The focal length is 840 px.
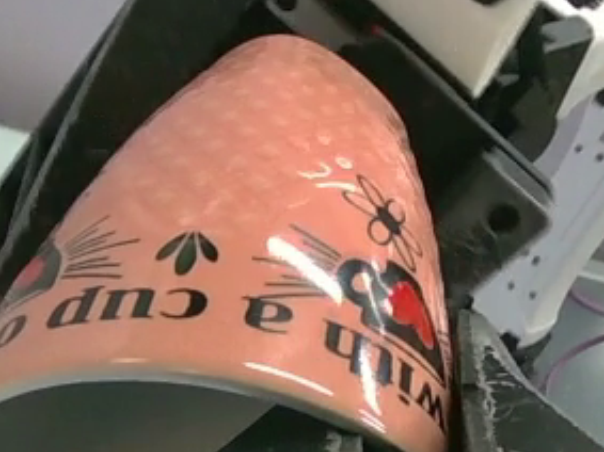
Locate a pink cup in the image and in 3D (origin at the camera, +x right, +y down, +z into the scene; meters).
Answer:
(233, 265), at (-0.008, 0.005, 0.107)

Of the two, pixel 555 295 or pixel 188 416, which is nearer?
pixel 188 416

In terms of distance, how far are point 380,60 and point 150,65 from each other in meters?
0.053

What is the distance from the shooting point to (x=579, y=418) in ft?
2.564

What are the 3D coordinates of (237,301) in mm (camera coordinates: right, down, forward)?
(-7, 9, 102)

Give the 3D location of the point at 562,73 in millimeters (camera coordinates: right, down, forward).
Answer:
(117, -69, 364)

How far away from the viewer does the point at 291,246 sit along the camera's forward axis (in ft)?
0.367

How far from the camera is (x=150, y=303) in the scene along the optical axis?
10.2cm

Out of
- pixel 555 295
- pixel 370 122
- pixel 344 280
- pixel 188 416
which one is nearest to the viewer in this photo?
pixel 344 280

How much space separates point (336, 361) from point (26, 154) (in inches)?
4.77

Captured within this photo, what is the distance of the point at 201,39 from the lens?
0.641 feet

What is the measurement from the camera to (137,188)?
0.407ft

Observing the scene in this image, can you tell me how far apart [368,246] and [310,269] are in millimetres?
14

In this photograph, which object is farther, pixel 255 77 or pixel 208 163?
pixel 255 77

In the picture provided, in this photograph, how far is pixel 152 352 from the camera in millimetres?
95

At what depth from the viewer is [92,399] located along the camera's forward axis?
0.417 feet

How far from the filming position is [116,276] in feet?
0.353

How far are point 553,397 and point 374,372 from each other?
75.0cm
